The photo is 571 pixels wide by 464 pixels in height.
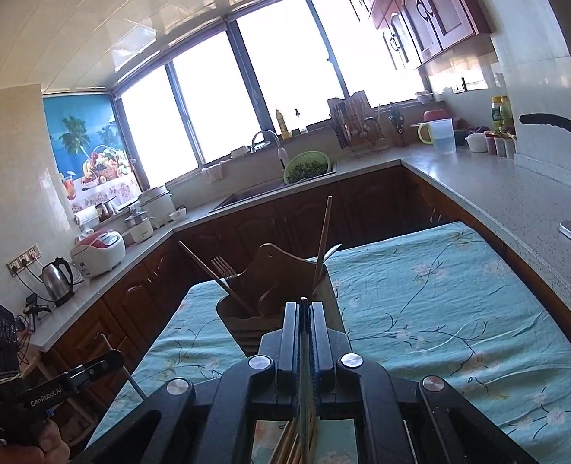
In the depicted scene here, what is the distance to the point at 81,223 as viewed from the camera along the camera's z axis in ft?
4.319

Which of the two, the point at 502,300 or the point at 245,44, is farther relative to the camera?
the point at 245,44

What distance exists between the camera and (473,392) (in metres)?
0.192

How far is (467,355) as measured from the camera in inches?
9.31

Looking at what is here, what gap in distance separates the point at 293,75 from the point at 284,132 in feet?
1.392

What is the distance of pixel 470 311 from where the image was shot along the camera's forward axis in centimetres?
29.7

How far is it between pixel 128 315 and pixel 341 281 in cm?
104.8

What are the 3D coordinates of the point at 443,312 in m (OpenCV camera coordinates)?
(0.227, 0.115, 0.321)

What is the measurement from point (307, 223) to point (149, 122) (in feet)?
5.283

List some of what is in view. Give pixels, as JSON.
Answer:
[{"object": "thin metal chopstick", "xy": [304, 302]}, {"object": "fork", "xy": [223, 266]}]

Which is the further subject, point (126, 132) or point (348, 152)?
point (126, 132)

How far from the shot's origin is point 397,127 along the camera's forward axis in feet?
4.579

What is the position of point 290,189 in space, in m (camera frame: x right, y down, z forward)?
(0.026, -0.205, 1.290)

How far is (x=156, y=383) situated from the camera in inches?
15.81

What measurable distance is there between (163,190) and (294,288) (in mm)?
1700

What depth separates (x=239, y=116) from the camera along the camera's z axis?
175.5 centimetres

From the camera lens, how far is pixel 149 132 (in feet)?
6.217

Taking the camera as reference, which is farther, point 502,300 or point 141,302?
point 141,302
